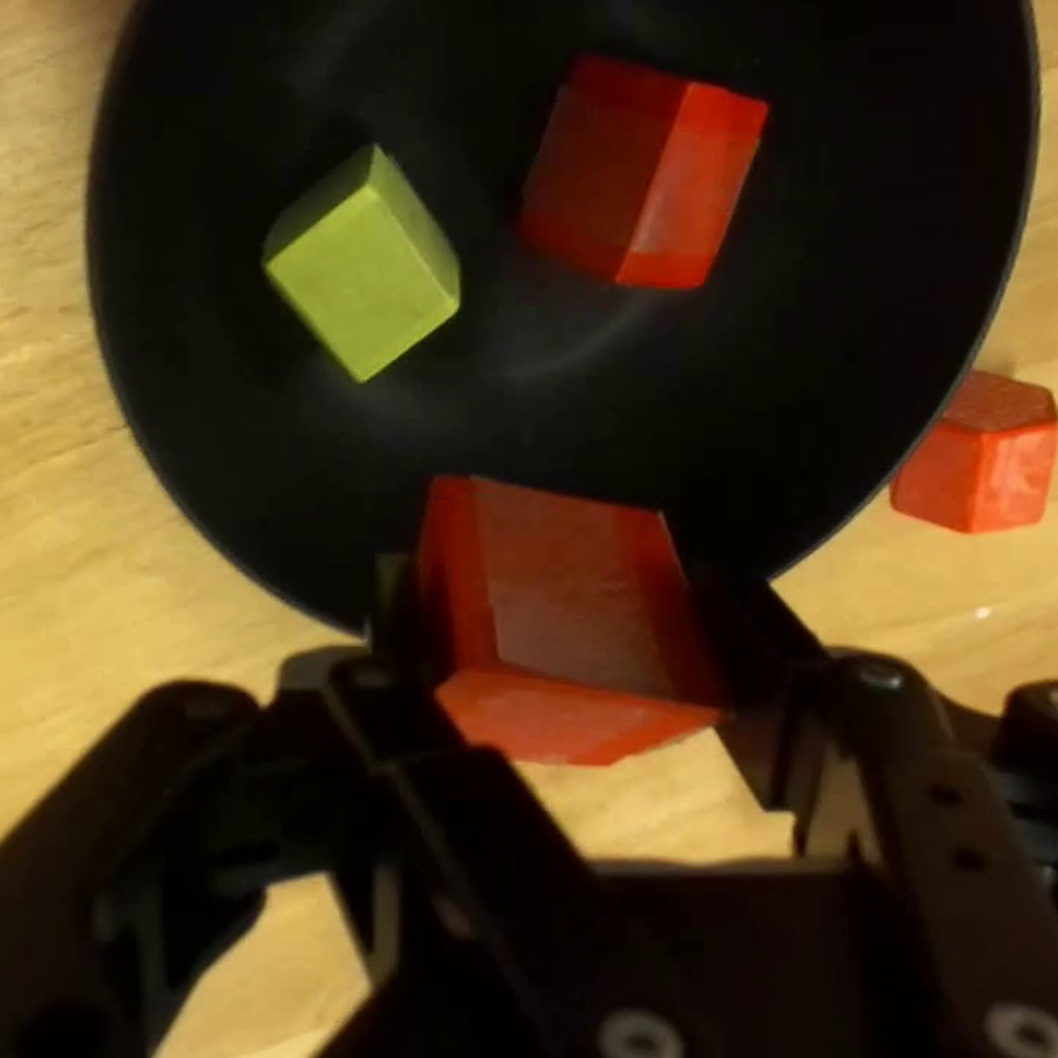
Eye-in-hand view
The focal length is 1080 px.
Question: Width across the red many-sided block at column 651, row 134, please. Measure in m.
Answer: 0.043m

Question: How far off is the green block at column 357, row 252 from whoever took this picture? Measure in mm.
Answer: 218mm

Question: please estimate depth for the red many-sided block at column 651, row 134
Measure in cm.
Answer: 20.9cm

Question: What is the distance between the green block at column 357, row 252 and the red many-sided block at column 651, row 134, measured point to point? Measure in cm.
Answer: 6.1cm

